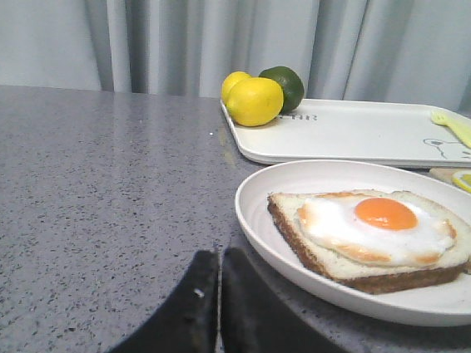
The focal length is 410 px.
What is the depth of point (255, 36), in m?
0.693
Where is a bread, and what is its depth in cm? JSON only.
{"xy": [464, 257], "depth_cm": 26.0}
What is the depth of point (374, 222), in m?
0.274
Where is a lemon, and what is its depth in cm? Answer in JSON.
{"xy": [254, 103], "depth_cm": 51.1}
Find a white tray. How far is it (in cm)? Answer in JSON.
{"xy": [383, 133], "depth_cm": 56.0}
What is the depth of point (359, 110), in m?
0.662
